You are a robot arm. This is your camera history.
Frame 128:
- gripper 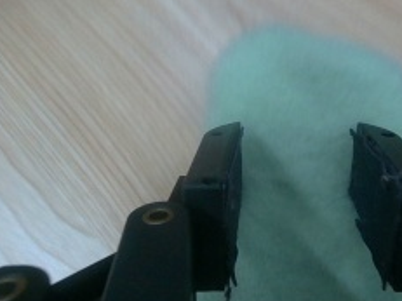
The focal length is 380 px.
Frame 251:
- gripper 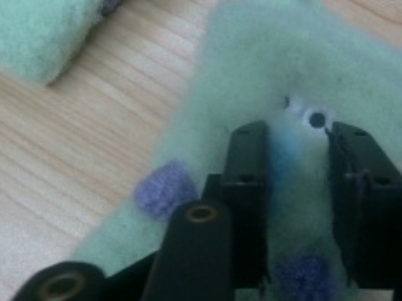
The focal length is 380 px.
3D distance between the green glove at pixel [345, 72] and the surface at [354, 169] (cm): 2.8
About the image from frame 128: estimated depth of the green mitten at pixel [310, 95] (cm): 11.9
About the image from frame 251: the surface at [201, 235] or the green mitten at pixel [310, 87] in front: surface at [201, 235]
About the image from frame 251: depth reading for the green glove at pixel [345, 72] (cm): 8.6
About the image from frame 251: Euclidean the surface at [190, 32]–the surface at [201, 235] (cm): 9.1
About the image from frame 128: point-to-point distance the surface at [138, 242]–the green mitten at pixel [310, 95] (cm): 7.8
